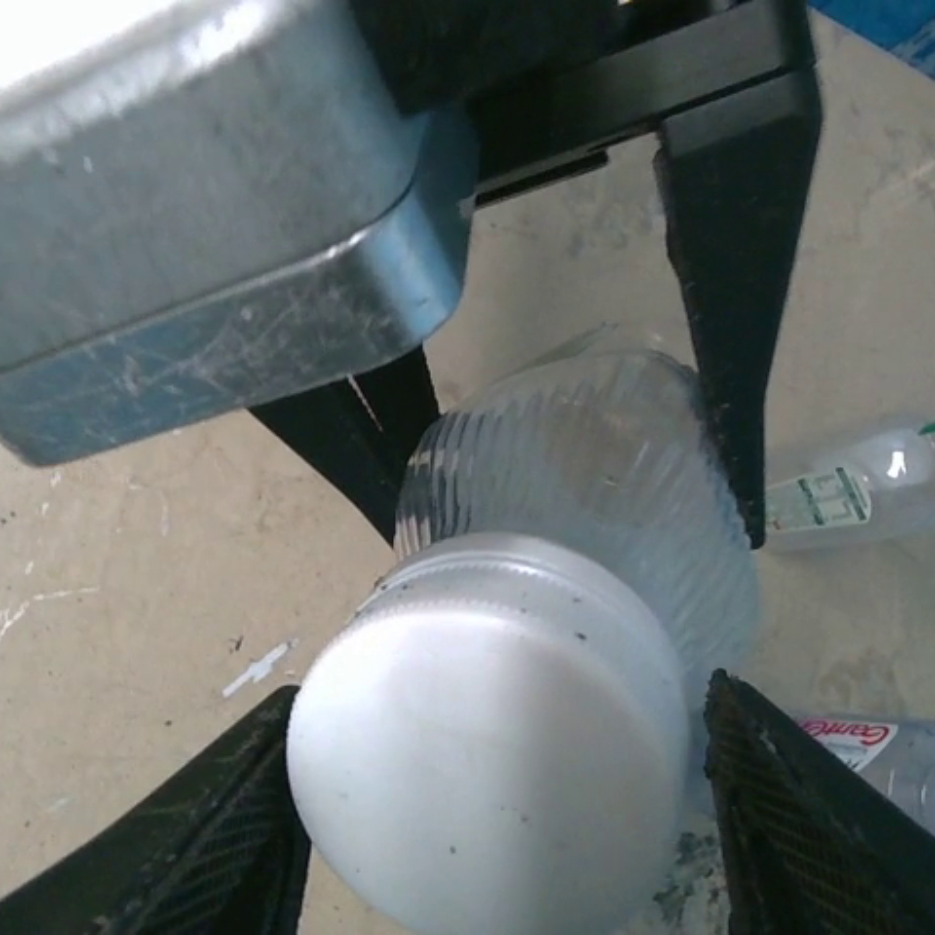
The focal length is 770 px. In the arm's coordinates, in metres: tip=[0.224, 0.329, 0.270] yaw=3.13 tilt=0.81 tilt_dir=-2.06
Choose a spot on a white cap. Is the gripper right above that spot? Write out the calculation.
White cap: pixel (489, 731)
Going straight down, the gripper lands at: (512, 723)
Offset right in the picture ~ -0.014 m
Offset up in the picture ~ 0.002 m
Picture right, in the arm's axes = (cos(yaw), sin(yaw)) = (cos(3.13), sin(3.13)) = (-1.000, 0.012)
Picture up, in the arm's axes = (-sin(yaw), cos(yaw)) = (-0.012, -1.000)
Move = offset right * picture right + offset up * picture up = -0.014 * (-1.000, 0.012) + 0.002 * (-0.012, -1.000) = (0.014, -0.002) m
Goal = tip + move = (0.224, 0.329) + (0.014, -0.002) = (0.238, 0.327) m
Length of the move = sqrt(0.014**2 + (-0.002)**2) = 0.014 m
Lined up (within 0.02 m)? 0.014 < 0.02, so yes
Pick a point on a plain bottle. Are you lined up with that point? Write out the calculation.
Plain bottle: pixel (887, 482)
Going straight down, the gripper lands at: (512, 723)
Offset right in the picture ~ 0.274 m
Offset up in the picture ~ 0.081 m
Picture right, in the arm's axes = (cos(yaw), sin(yaw)) = (cos(3.13), sin(3.13)) = (-1.000, 0.012)
Picture up, in the arm's axes = (-sin(yaw), cos(yaw)) = (-0.012, -1.000)
Move = offset right * picture right + offset up * picture up = 0.274 * (-1.000, 0.012) + 0.081 * (-0.012, -1.000) = (-0.275, -0.078) m
Goal = tip + move = (0.224, 0.329) + (-0.275, -0.078) = (-0.051, 0.251) m
Length of the move = sqrt((-0.275)**2 + (-0.078)**2) = 0.286 m
Lined up (within 0.02 m)? 0.286 >= 0.02, so no
